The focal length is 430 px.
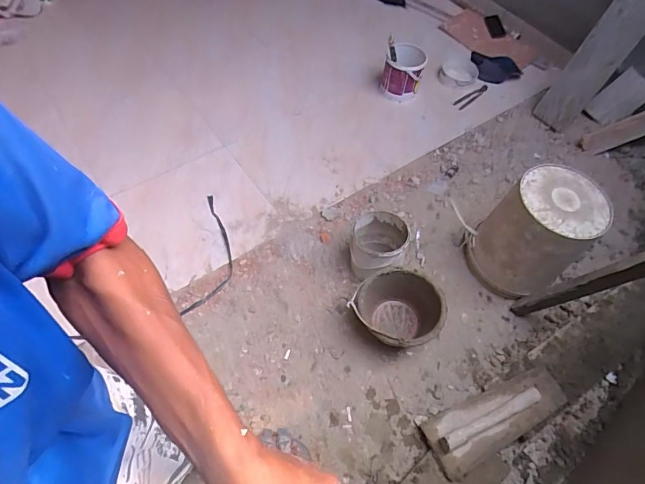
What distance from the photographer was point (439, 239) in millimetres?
1466

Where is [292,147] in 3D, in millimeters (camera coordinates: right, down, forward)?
(-125, -398, 1793)

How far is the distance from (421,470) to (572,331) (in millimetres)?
630

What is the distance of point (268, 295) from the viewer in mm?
1387

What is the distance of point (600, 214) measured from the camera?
111.6cm

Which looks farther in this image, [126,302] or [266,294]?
[266,294]

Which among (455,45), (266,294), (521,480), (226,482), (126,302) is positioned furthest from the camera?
(455,45)

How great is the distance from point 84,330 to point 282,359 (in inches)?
37.95

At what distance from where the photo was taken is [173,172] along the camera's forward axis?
1584mm

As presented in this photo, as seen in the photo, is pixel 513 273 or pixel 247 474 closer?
pixel 247 474

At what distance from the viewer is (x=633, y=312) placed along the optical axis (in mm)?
1313

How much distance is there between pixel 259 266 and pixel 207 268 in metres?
0.171

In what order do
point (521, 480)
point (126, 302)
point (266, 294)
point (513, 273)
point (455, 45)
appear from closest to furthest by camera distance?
point (126, 302) → point (521, 480) → point (513, 273) → point (266, 294) → point (455, 45)

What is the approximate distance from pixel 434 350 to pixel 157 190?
1.081 m

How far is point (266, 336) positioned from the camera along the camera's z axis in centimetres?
130.6

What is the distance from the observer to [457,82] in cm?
178.2

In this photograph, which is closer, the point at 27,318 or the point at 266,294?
the point at 27,318

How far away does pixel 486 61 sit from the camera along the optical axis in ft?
5.904

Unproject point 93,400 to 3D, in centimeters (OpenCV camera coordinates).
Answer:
(-26.3, 18.2, 49.4)

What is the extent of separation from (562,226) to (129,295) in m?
1.101

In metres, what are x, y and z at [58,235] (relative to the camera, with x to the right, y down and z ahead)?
(-0.178, -0.005, 0.290)

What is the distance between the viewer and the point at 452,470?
107.4 cm

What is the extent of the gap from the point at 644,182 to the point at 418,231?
0.927 m
